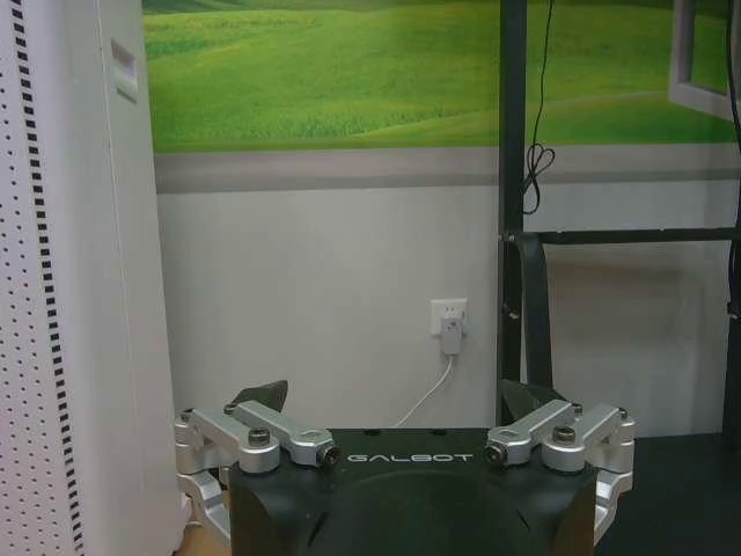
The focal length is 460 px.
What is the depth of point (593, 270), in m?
1.063
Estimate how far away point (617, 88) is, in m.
1.011
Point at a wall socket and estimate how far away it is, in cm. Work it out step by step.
Location: (441, 307)
Endpoints: (431, 317), (467, 317)
Size in the image = 467 - 431 = 36 px
Real size ≈ 8.1 cm
Distance from the camera = focal length × real size / size in the image = 460 × 8.1 / 36 = 103.5 cm
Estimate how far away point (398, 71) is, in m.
0.970
